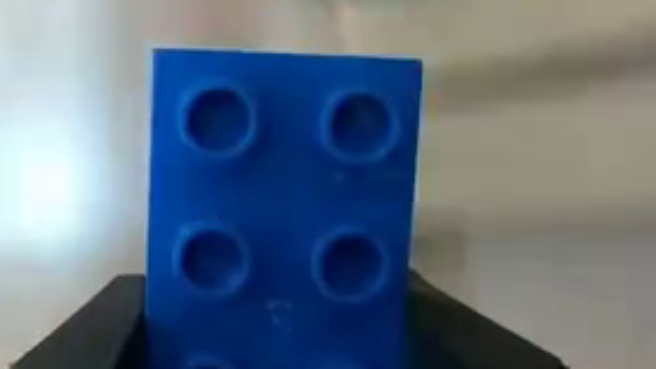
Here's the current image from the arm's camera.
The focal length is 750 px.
Is the blue eight-stud brick seen at (279, 268) more than 5 cm from where the picture was taken? True or false?
True.
which one closer to camera, the spot at (362, 237) or the spot at (89, 33)?
The spot at (362, 237).
Compare the depth of the spot at (77, 353) and the spot at (569, 291). Which is farther?
The spot at (569, 291).
Any idea how far the blue eight-stud brick seen at (279, 268) is from the spot at (89, 33)?
9.1 cm.
what depth is the spot at (520, 66) at
15.4 cm.
Calculate the distance from the spot at (520, 66) to the spot at (59, 121).
9.3 cm.
How far does the spot at (59, 121) lie from the point of view of this shot?
15.0 cm.
